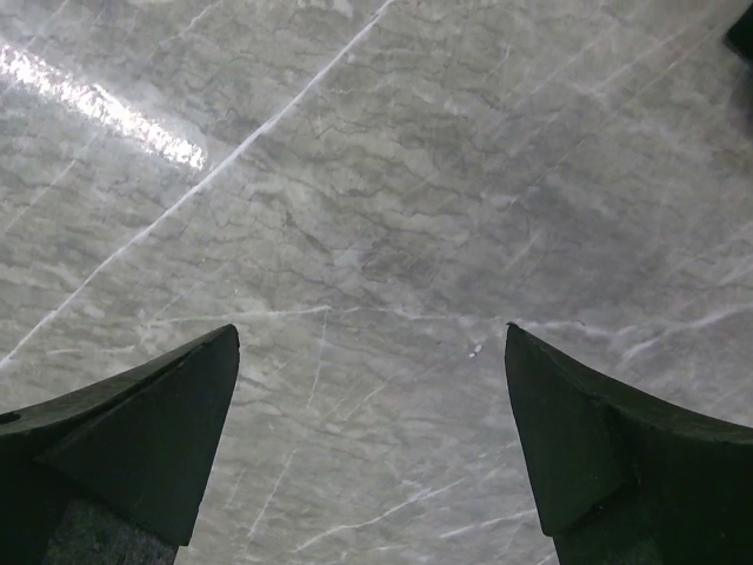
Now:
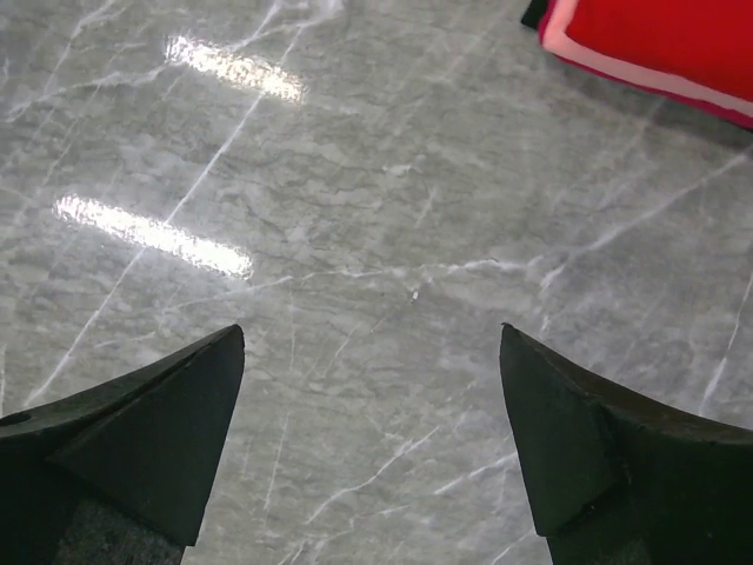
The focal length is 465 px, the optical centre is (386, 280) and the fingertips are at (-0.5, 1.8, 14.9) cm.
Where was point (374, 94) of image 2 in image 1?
[497, 93]
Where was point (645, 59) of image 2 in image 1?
out of view
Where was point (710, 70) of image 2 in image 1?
out of view
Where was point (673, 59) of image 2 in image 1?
out of view
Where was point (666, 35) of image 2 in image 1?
out of view
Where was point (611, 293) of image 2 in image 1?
[693, 374]
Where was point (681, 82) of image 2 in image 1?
out of view
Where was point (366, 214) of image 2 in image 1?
[444, 248]
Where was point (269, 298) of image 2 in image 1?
[295, 327]
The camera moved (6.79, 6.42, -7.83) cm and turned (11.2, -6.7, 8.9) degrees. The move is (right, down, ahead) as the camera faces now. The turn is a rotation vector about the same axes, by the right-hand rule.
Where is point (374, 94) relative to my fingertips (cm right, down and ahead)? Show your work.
Match in image 1: (497, 93)
Lens distortion: small
Corrected for the turn = (497, 93) rotated by (-11.2, 6.7, -8.9) degrees = (525, 170)
Shift in x = 525 − 374 = 151 px
Pixels from centre = 525 − 386 = 139 px
Depth = (focal length × move right − pixels from centre × move ahead) / shift = (465 × 6.79 − 139 × (-7.83)) / 151 = (3157.35 − (-1088.37)) / 151 = 4245.72 / 151 = 28.1 cm
Right of the camera = (x − centre x) × depth / focal length = (374 − 386) × 28.1 / 465 = -0.7 cm
Down from the camera = (y − centre y) × depth / focal length = (94 − 280) × 28.1 / 465 = -11.2 cm
From the fingertips = (right, down, depth) − fingertips = (-0.7, -11.2, 28.1) − (-0.5, 1.8, 14.9) = (-0.2, -13.0, 13.2) cm
Would closing now pinch that exact spot? no
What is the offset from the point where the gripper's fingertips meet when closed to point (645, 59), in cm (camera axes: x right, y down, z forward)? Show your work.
Match in image 1: out of view, so can't triangulate
Depth by eye ≈ 20.3 cm
Right of the camera ≈ 11.5 cm
Down from the camera ≈ -9.8 cm
From the fingertips = (right, down, depth) − fingertips = (11.5, -9.8, 20.3) − (-0.5, 1.8, 14.9) = (12.0, -11.6, 5.4) cm
Would closing now pinch that exact spot? no
